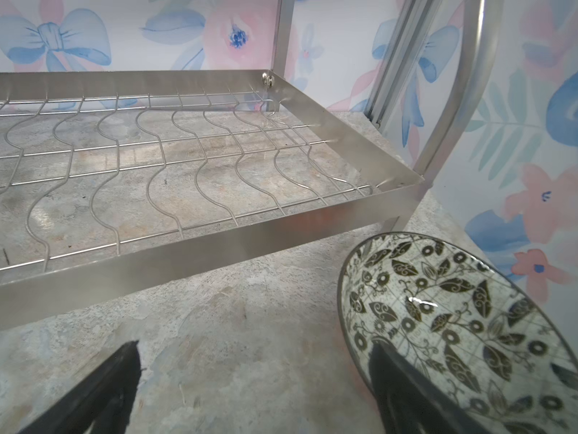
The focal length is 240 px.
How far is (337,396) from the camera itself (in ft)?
0.517

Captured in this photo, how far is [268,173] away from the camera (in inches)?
11.33

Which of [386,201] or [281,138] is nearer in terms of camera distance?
[386,201]

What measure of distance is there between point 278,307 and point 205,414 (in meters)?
0.077

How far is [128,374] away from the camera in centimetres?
7.7

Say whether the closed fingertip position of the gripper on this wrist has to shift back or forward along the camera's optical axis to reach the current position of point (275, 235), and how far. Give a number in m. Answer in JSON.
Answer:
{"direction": "forward", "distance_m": 0.059}

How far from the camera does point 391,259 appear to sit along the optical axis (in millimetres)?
184

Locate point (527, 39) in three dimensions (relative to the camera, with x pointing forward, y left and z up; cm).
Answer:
(28.3, -23.7, 16.8)

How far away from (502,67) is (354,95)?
7.93 inches

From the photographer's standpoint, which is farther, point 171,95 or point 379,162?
point 171,95

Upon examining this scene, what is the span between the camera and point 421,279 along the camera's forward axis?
191 mm

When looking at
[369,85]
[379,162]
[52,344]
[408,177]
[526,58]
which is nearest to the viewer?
[52,344]

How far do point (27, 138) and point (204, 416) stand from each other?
36.1 centimetres

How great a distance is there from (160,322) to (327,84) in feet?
1.386

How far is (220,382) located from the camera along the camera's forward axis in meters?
0.148

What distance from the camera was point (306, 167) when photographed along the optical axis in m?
0.309

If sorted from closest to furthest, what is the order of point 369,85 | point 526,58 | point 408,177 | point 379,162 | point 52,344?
point 52,344 < point 408,177 < point 379,162 < point 526,58 < point 369,85

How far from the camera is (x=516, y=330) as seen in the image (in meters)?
0.160

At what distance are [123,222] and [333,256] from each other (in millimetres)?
196

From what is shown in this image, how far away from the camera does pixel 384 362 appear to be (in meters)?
0.090

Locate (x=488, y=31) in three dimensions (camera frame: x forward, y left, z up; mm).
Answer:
(158, -113, 100)

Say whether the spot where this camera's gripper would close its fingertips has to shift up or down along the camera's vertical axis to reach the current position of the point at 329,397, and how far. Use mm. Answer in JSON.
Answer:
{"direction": "down", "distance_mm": 55}

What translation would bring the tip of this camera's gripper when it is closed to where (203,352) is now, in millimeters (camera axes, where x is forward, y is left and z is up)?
(63, 43, -34)

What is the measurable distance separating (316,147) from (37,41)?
1.320ft

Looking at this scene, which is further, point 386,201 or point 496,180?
point 496,180

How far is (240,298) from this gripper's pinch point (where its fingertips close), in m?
0.096

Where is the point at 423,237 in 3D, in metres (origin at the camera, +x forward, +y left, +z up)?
(0.179, -0.089, -0.013)
